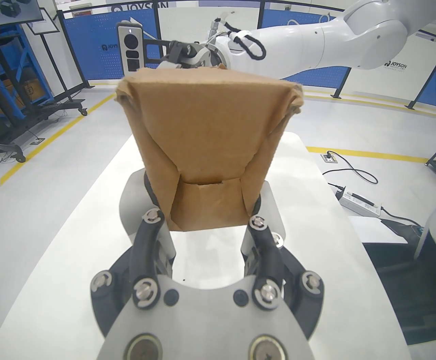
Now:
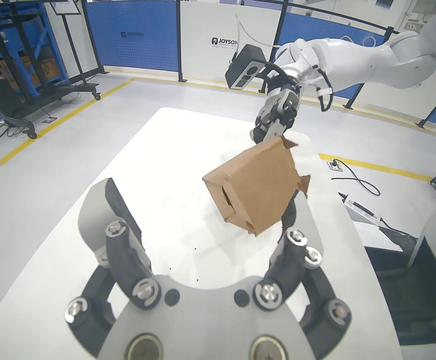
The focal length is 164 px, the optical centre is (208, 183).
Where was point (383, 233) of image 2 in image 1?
[385, 225]
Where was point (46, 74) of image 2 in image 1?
[30, 95]
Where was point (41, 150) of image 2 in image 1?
[30, 173]
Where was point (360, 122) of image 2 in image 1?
[350, 111]
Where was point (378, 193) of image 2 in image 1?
[376, 181]
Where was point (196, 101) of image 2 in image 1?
hidden
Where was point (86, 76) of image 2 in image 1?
[71, 92]
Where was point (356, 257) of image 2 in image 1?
[358, 267]
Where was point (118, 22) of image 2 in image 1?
[98, 35]
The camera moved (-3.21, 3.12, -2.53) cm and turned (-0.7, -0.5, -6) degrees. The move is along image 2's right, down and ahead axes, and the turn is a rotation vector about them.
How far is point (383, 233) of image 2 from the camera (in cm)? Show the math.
Match in image 1: (385, 225)
Lens distortion: too large to triangulate
Estimated depth ≈ 62.7 cm
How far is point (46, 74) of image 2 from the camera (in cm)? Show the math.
Match in image 1: (30, 95)
Lens distortion: too large to triangulate
Estimated depth ≈ 195.3 cm
